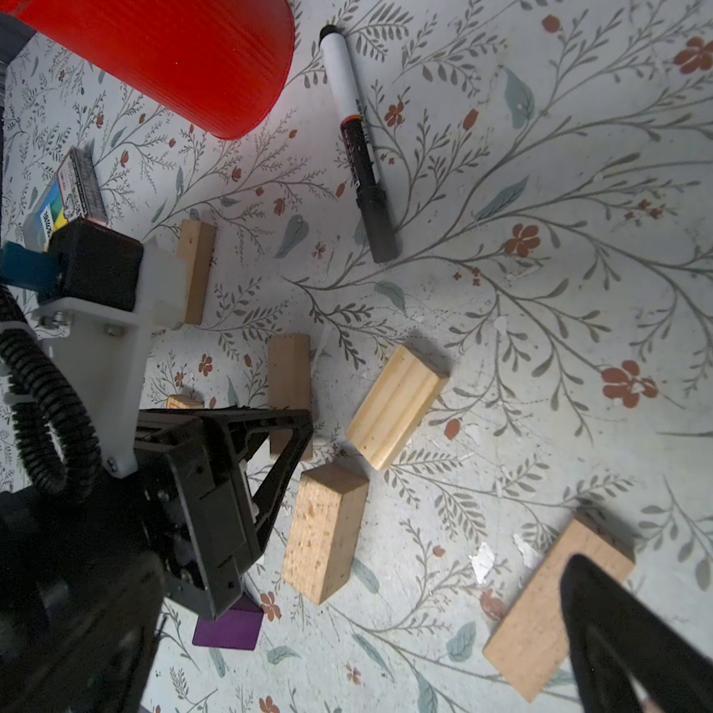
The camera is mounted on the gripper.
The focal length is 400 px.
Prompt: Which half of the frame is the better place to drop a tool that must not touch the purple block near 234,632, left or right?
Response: right

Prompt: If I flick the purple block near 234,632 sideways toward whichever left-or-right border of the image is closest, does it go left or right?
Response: left

